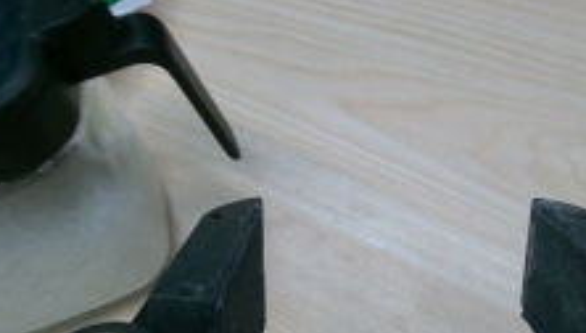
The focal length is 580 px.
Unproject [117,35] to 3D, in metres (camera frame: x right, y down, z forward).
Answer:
(-0.045, -0.034, 0.156)

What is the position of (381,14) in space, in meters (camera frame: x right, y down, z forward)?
(0.043, -0.071, 0.273)

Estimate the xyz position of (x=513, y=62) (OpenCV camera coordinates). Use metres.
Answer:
(0.092, -0.043, 0.234)

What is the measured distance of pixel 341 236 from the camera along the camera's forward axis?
19.5 centimetres

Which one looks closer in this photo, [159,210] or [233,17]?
[159,210]

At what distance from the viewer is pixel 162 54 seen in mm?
160

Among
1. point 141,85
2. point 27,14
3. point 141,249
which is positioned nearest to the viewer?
point 27,14

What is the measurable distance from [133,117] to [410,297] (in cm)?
14.8

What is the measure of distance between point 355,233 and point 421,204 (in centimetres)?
2.5

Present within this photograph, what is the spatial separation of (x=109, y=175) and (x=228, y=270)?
0.098 meters

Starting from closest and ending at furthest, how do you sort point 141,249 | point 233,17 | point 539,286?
point 539,286
point 141,249
point 233,17

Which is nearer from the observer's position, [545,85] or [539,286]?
[539,286]

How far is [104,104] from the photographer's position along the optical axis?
0.570 feet

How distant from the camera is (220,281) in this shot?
75 mm

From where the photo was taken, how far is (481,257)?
17.8 centimetres

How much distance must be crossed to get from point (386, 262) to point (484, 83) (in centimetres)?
9.2

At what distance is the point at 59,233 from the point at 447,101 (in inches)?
5.82

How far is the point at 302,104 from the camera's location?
0.243 m

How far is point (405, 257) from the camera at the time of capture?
7.25 inches

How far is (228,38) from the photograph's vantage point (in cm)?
28.4

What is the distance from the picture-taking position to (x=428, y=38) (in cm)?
25.5

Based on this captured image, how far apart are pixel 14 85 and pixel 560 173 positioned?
167mm

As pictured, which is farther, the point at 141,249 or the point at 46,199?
the point at 141,249
